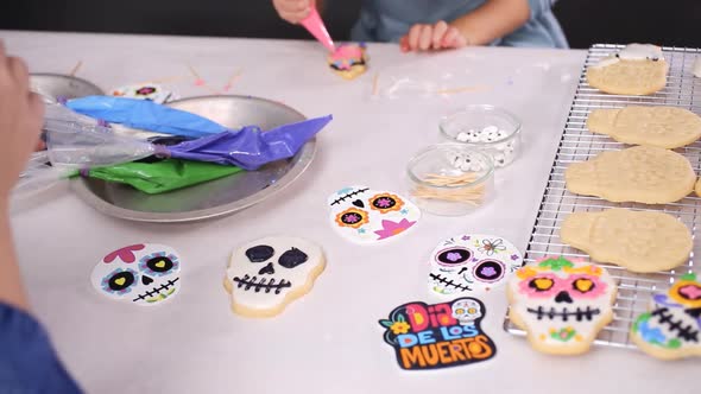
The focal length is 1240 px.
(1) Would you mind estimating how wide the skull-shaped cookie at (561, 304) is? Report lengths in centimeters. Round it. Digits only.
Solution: 7
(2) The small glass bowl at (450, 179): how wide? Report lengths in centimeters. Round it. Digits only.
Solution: 7
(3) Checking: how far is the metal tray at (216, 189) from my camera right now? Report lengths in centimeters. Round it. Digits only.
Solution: 111
